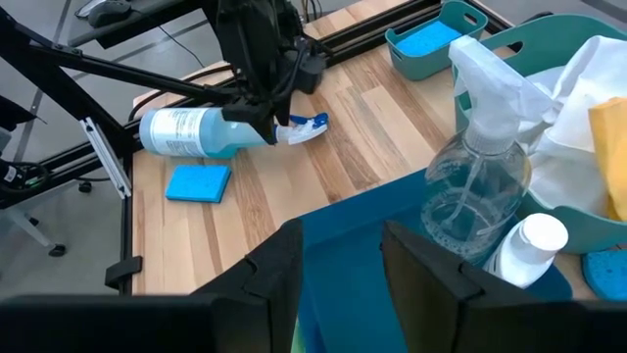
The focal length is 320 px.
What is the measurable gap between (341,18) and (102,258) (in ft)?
5.26

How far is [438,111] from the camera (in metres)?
0.52

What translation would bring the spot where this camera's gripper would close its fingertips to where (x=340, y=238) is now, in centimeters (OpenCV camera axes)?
(2.6, 6.4, 32.3)

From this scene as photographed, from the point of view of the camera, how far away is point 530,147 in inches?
15.19

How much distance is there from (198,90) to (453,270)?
597mm

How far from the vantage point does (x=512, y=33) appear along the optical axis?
41.4 cm

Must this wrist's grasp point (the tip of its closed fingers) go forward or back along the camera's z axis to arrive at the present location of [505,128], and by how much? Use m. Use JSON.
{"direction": "forward", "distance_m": 0.103}

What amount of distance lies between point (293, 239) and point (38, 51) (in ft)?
1.87

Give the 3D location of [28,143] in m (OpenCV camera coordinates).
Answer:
(-2.075, -0.250, 2.297)

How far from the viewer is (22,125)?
247.1cm

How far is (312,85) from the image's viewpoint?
1.415ft

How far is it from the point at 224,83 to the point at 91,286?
1.40 metres

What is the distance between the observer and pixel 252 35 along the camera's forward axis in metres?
0.34

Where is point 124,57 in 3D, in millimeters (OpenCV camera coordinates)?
(-1573, -1005, 2630)

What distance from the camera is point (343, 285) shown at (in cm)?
39.9

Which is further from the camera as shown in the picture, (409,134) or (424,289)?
(409,134)

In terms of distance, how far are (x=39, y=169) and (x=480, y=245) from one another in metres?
0.80

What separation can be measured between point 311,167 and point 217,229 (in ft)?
0.58

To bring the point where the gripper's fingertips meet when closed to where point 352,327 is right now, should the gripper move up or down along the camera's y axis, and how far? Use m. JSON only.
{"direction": "down", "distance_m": 0.156}

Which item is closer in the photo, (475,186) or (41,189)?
(475,186)

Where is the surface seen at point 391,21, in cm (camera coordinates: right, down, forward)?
(16.2, -32.7, 66.0)

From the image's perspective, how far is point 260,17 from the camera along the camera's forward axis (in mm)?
325

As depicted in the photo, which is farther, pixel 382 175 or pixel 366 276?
pixel 382 175

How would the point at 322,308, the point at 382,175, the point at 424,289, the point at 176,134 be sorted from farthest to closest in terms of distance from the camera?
the point at 176,134 → the point at 382,175 → the point at 322,308 → the point at 424,289

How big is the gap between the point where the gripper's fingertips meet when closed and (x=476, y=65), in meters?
0.17

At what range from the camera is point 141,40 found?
107.49 inches

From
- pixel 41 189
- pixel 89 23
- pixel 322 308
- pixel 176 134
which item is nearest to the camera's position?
pixel 322 308
